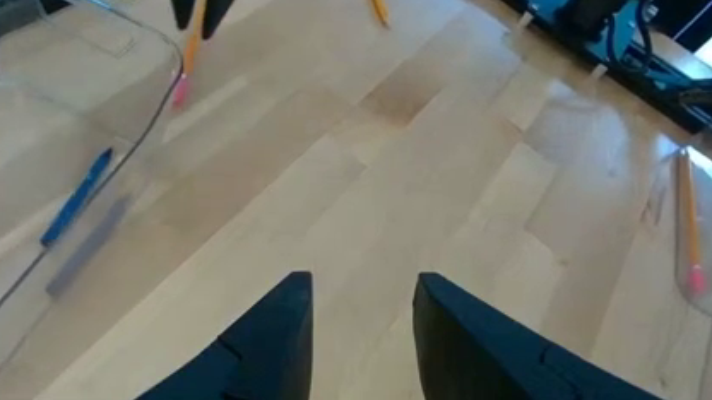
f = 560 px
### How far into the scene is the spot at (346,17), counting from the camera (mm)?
Depth: 587 mm.

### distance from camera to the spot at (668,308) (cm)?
51.5 cm or so.

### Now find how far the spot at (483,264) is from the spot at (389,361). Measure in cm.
They're about 12.8 cm apart.

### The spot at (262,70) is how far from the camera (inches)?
19.8 in, roughly.

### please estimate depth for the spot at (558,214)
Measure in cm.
Depth: 53.2 cm.

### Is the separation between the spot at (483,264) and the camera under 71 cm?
Yes

